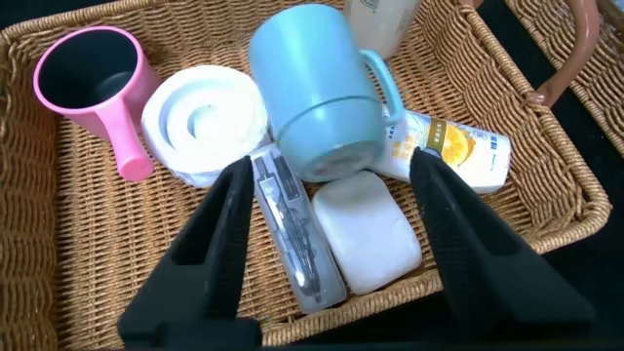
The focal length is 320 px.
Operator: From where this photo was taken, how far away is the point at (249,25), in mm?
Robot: It's about 326 mm away.
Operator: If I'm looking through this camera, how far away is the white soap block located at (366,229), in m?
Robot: The camera is 0.225 m from the white soap block located at (366,229).
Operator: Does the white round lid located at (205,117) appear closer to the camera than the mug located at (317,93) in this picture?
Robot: No
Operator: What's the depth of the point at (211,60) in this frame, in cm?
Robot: Its depth is about 32.6 cm.
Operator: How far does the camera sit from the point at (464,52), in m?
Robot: Around 0.281 m.
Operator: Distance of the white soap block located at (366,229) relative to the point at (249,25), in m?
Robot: About 0.241 m.
